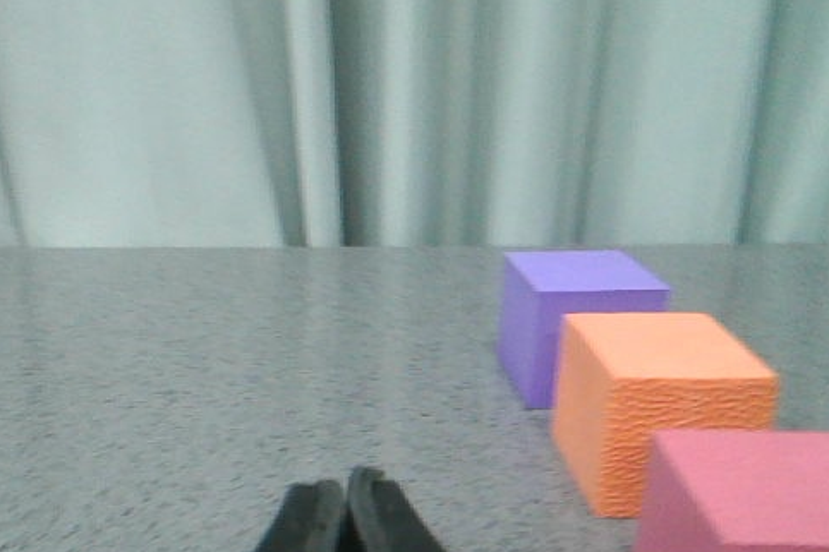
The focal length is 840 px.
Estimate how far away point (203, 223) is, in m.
0.638
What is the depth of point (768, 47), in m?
0.609
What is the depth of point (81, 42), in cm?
58.7
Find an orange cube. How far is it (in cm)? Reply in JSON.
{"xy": [639, 372], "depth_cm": 30.0}
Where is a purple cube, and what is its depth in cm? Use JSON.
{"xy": [548, 285], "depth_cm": 38.7}
